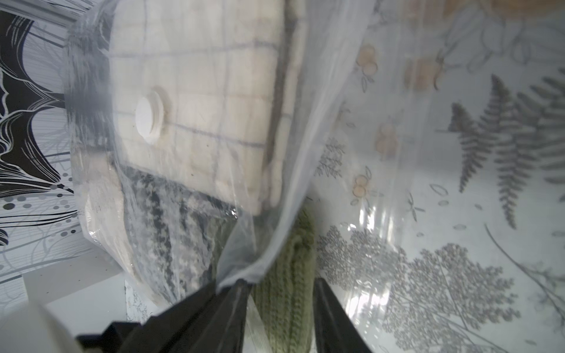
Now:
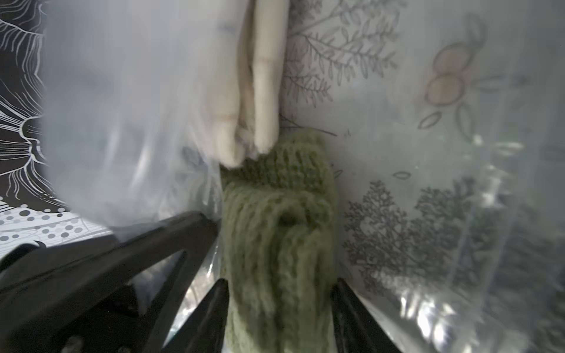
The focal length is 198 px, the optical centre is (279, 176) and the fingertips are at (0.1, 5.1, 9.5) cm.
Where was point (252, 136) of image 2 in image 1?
[269, 196]
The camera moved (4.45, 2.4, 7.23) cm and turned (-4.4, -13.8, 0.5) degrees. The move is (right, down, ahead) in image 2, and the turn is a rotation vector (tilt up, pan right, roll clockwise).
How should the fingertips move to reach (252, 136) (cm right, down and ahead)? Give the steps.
In image 1: (269, 196)
Lens distortion: small
Without the rotation = (269, 196) rotated by (4.4, 13.8, -0.5) degrees = (317, 181)
Shift in x = 317 − 252 = 65 px
Pixels from centre = 317 − 279 = 38 px
Depth = (focal length × move right − pixels from centre × move ahead) ÷ shift = (198 × 4.45 − 38 × 7.23) ÷ 65 = (881.1 − 274.74) ÷ 65 = 606.36 ÷ 65 = 9.3 cm
Right of the camera = (x − centre x) × depth ÷ focal length = (252 − 279) × 9.3 ÷ 198 = -1.3 cm
Down from the camera = (y − centre y) × depth ÷ focal length = (136 − 176) × 9.3 ÷ 198 = -1.9 cm
Offset = (right, down, depth) − fingertips = (-1.3, -1.9, 9.3) − (0.1, 5.1, 9.5) = (-1.4, -7.0, -0.2) cm
Would the fingertips close on that exact spot? no
